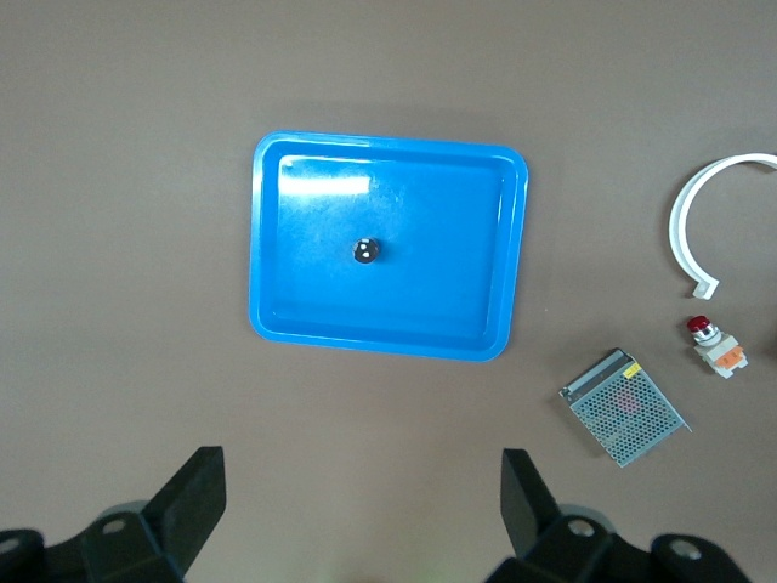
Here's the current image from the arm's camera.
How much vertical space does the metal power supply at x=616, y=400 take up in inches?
Around 1.5 inches
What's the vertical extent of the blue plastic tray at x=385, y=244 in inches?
Around 1.2 inches
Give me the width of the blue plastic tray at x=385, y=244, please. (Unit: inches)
Around 13.1 inches
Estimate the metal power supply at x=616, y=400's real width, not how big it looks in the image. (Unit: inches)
Around 3.9 inches
